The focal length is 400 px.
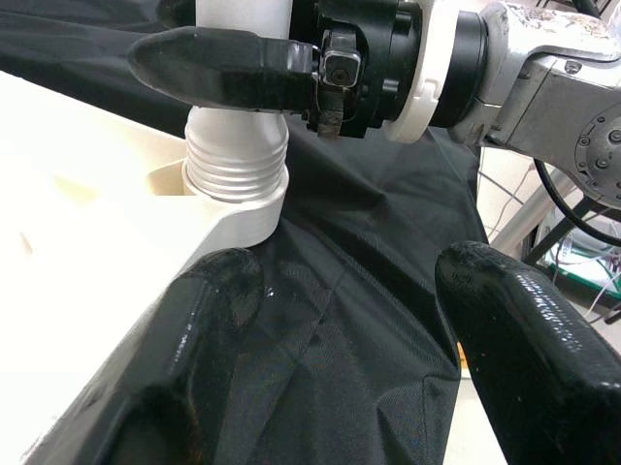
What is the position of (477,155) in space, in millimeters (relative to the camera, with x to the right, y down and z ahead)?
(132, -60, 316)

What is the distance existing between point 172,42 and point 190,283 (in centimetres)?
8.1

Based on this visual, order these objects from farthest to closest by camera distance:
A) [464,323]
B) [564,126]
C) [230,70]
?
1. [564,126]
2. [230,70]
3. [464,323]

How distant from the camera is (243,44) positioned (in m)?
0.117

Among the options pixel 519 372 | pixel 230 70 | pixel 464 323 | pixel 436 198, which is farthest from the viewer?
pixel 436 198

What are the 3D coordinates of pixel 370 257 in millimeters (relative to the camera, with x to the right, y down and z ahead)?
(32, 15, 226)

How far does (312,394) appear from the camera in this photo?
0.167 m

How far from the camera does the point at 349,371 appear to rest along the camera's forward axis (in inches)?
6.97

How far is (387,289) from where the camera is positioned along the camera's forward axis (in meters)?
0.213

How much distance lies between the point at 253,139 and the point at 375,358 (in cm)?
11.5

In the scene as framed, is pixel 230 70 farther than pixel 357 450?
No

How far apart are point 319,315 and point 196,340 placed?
0.137 meters

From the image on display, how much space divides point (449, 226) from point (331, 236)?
81 millimetres

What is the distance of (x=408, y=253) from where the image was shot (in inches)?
9.16

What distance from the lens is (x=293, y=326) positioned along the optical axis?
0.187 meters

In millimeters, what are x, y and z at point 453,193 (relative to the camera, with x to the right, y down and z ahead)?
(98, -26, 277)

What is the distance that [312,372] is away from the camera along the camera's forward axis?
0.570 ft

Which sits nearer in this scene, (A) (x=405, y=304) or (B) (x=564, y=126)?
(B) (x=564, y=126)

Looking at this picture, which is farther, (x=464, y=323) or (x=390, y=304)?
(x=390, y=304)

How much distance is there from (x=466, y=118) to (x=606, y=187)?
0.201ft

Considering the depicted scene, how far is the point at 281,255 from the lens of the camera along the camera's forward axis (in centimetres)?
21.4

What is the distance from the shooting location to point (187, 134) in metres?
0.181

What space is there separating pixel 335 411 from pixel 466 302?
104 millimetres
